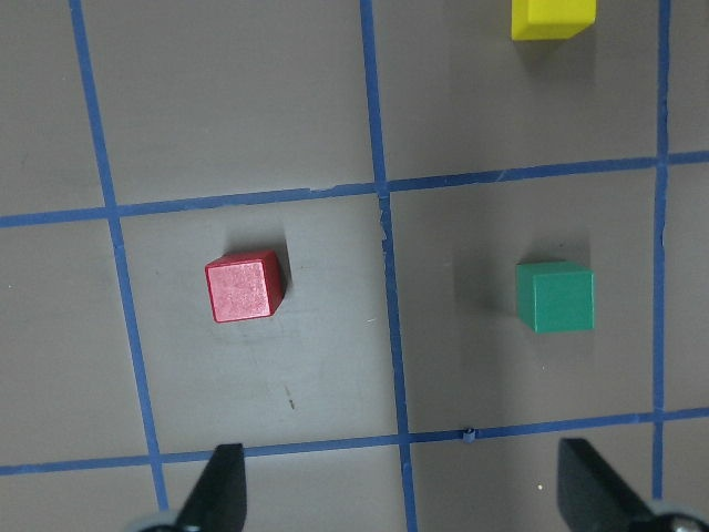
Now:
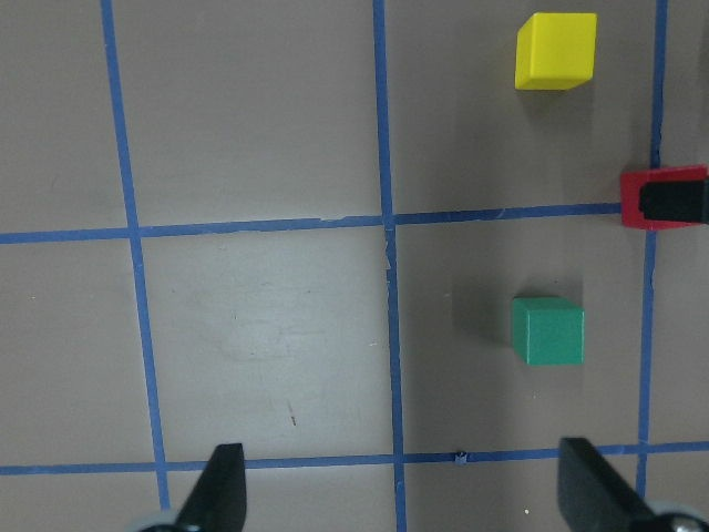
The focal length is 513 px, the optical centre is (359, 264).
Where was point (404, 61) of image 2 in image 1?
[392, 14]
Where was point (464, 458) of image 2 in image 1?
[473, 434]
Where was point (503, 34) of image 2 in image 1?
out of view
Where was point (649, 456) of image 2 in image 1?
[666, 423]
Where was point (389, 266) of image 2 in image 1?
[385, 236]
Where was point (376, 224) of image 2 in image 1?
[369, 192]
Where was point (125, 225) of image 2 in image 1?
[102, 204]
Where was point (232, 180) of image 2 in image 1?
[213, 151]
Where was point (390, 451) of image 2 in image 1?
[394, 431]
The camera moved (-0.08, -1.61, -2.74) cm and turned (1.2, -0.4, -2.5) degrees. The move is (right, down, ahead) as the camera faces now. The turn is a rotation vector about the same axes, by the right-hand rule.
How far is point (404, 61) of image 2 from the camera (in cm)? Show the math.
Same point in image 1: (392, 14)
Lens distortion: small
With the camera's turn undone = (392, 14) rotated by (-1.2, 0.4, 2.5) degrees = (406, 29)
Parallax in y = 29 - 61 = -32 px
Pixels from centre = 29 - 264 = -235 px
Depth = (focal length * move down - pixels from centre * move ahead) / parallax = (513 * (-1.61) - (-235) * (-2.74)) / (-32) = (-825.93 - 643.9) / (-32) = -1469.83 / (-32) = 45.9 cm
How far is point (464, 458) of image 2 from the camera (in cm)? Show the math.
Same point in image 1: (473, 434)
Lens distortion: small
With the camera's turn undone = (473, 434) rotated by (-1.2, 0.4, 2.5) degrees = (470, 451)
Parallax in y = 451 - 458 = -7 px, too small to triangulate
Estimated depth ≈ 51.1 cm
